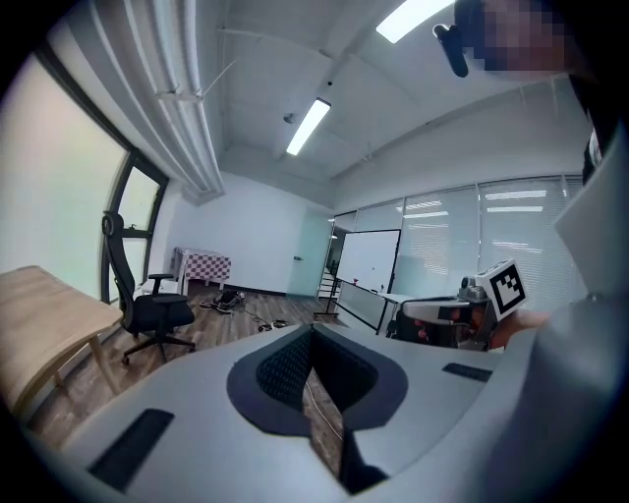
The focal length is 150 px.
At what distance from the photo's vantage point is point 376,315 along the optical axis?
2.02 m

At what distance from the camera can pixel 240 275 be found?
9.813 feet

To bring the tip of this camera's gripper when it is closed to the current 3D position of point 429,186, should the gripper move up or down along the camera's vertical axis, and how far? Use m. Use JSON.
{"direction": "up", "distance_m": 0.977}

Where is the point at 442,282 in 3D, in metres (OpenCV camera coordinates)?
(1.538, 0.352, 1.374)

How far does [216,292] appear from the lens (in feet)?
8.44

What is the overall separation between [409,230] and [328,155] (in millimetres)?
2338

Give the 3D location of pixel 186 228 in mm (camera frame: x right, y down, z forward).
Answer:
(-2480, -478, 2423)

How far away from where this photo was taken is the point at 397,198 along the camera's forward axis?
2.15 m

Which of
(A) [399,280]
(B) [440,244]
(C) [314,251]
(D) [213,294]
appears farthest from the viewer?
(C) [314,251]

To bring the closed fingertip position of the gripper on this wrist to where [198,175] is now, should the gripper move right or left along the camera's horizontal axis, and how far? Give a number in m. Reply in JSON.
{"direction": "left", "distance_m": 1.853}

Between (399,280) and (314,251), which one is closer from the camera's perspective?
(399,280)

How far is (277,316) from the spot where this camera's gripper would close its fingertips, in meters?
2.49

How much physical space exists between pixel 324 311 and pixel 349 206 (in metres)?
2.41

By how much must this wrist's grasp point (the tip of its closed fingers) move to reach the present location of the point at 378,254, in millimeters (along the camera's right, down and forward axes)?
(931, -17, 1826)

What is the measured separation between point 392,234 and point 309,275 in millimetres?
2306

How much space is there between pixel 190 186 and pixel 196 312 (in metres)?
2.07

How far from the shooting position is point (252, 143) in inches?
109.27

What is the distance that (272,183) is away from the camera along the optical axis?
316.0cm

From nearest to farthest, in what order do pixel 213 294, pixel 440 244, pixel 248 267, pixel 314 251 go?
pixel 440 244
pixel 213 294
pixel 248 267
pixel 314 251

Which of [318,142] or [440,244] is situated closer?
[440,244]

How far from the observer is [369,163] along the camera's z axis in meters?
2.84

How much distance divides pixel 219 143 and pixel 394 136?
3258 millimetres

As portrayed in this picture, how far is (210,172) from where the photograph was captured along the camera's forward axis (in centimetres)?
178.6

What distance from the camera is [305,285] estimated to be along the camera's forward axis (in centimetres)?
360.9

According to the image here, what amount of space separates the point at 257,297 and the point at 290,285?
836 mm

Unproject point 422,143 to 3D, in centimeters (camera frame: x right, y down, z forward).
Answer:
(177.9, -173.9, 171.7)

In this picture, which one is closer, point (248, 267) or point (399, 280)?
point (399, 280)
